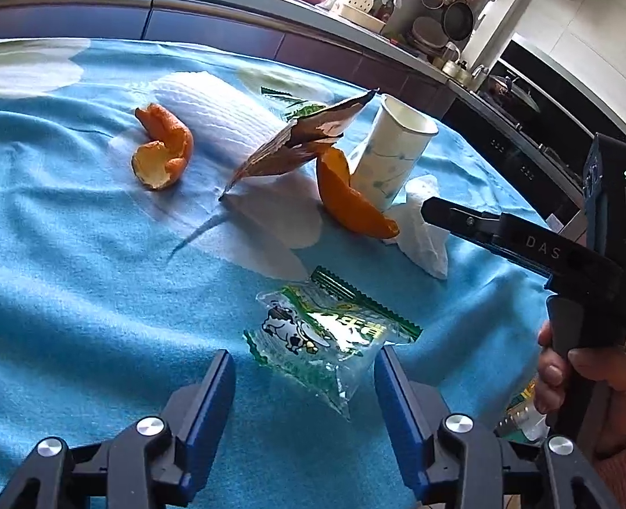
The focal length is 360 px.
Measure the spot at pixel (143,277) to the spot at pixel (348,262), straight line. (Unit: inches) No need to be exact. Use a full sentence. The direct distance between the spot at pixel (143,277) and the spot at pixel (348,262) works out to 5 inches.
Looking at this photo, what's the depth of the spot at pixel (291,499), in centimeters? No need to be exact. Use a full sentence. The spot at pixel (291,499) is at a depth of 10 centimeters.
